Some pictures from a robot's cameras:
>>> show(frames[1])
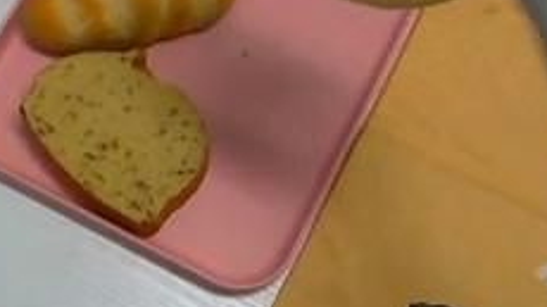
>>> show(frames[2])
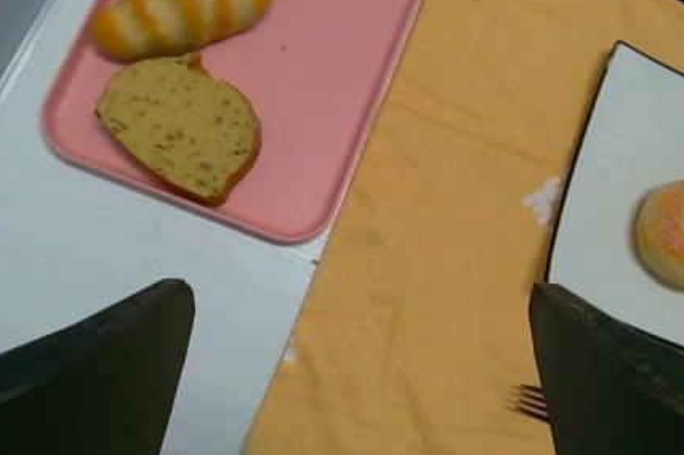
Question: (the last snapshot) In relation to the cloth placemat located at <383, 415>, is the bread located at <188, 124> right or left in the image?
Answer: Left

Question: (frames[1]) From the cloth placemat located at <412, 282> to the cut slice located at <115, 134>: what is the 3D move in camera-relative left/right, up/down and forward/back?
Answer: 17.4 centimetres left, then 8.6 centimetres up, then 0.9 centimetres back

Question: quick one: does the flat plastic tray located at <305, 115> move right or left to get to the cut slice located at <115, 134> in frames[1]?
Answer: Left

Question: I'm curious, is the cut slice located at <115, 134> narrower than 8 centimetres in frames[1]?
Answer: No

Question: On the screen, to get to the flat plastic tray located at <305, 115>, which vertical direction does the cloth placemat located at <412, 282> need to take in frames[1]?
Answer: Up

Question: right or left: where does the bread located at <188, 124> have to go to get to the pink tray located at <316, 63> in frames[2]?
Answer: Right

